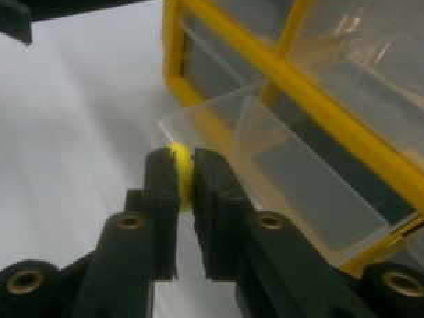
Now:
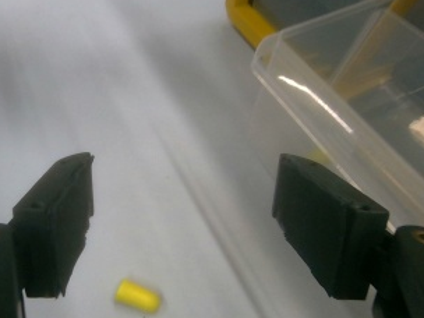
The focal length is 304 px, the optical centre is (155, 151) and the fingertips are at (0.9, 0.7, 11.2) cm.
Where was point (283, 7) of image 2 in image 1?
[207, 78]
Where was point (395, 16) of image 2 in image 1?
[262, 104]
